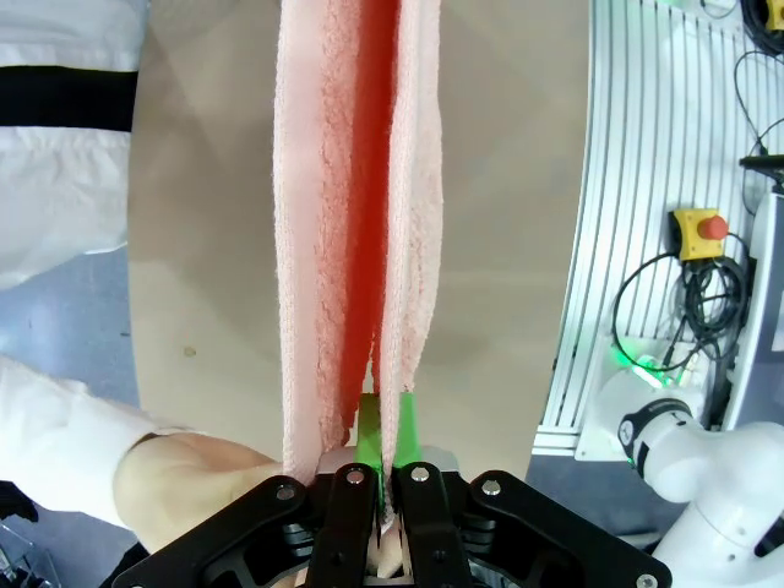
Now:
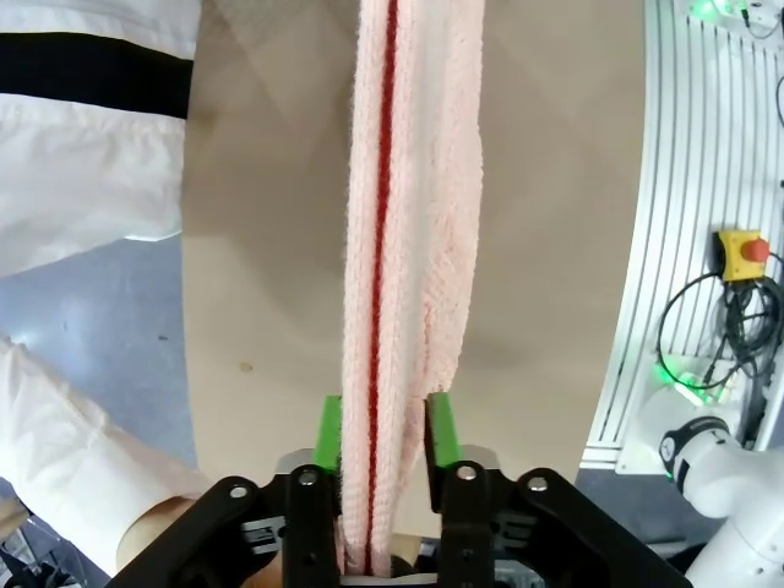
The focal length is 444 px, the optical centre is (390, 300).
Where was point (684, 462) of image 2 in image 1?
[643, 445]
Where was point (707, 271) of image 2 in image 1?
[663, 251]
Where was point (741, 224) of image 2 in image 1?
[698, 203]
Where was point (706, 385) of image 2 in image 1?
[665, 367]
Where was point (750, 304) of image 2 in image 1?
[710, 285]
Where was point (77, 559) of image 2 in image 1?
[50, 562]
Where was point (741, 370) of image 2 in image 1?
[703, 352]
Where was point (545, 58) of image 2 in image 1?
[485, 34]
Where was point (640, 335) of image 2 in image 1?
[593, 316]
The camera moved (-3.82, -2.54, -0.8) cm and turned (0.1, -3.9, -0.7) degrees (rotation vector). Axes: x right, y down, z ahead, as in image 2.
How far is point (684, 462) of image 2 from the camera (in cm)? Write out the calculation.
In image 1: (643, 445)
Lens distortion: too large to triangulate
Estimated depth ≈ 52.5 cm
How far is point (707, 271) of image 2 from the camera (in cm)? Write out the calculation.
In image 1: (663, 251)
Lens distortion: too large to triangulate
Estimated depth ≈ 61.9 cm
